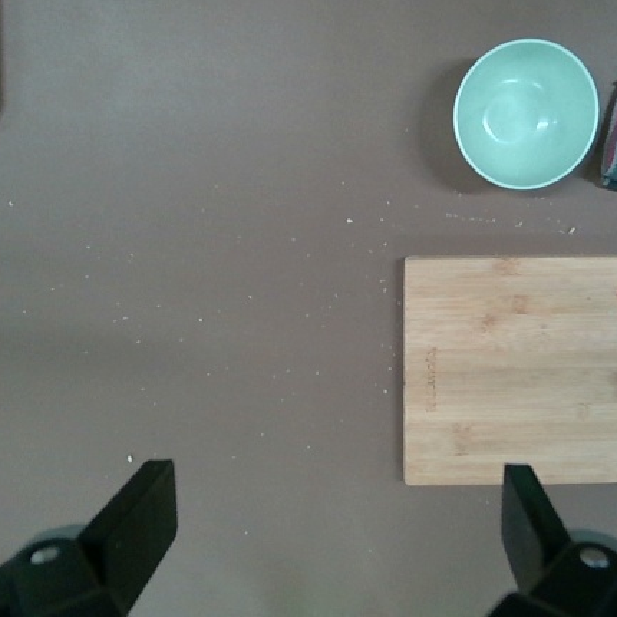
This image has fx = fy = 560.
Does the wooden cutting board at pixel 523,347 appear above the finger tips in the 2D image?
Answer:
Yes.
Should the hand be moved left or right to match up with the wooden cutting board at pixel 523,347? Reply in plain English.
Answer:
Should be right.
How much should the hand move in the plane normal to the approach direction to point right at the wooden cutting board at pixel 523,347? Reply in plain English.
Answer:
It's 152 millimeters to the right and 54 millimeters down in the gripper's frame.
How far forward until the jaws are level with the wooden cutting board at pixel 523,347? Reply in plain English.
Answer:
370 millimeters or so.
